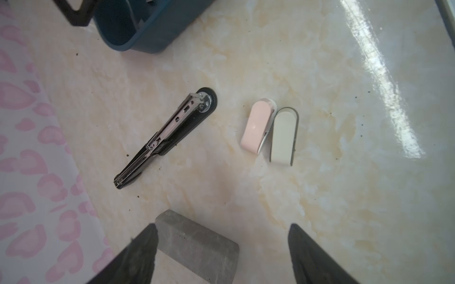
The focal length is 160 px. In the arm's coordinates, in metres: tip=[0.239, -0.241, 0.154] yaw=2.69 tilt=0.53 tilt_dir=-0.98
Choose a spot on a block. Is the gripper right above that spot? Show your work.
Block: at (197, 243)
Where the gripper would land: (266, 159)
Offset right in the image ≈ -0.098 m
Offset up in the image ≈ -0.137 m
Image right, in the arm's axes = (cos(yaw), sin(yaw)) = (cos(2.69), sin(2.69)) = (-0.900, 0.436)
Image up, in the arm's axes = (-sin(yaw), cos(yaw)) = (-0.436, -0.900)
Move = offset right * image right + offset up * image up = -0.098 * (-0.900, 0.436) + (-0.137) * (-0.436, -0.900) = (0.148, 0.081) m
Target = tip + move = (0.239, -0.241) + (0.148, 0.081) = (0.387, -0.160) m
Length of the move = sqrt(0.148^2 + 0.081^2) = 0.169 m
Lined up (within 0.02 m)? 0.169 >= 0.02, so no
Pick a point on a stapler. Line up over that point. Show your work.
Stapler: at (169, 132)
Where the gripper would land: (266, 159)
Offset right in the image ≈ -0.148 m
Offset up in the image ≈ 0.030 m
Image right, in the arm's axes = (cos(yaw), sin(yaw)) = (cos(2.69), sin(2.69)) = (-0.900, 0.436)
Image up, in the arm's axes = (-sin(yaw), cos(yaw)) = (-0.436, -0.900)
Move = offset right * image right + offset up * image up = -0.148 * (-0.900, 0.436) + 0.030 * (-0.436, -0.900) = (0.120, -0.092) m
Target = tip + move = (0.239, -0.241) + (0.120, -0.092) = (0.359, -0.333) m
Length of the move = sqrt(0.120^2 + (-0.092)^2) = 0.151 m
Lined up before the move (within 0.02 m)? 0.151 >= 0.02, so no
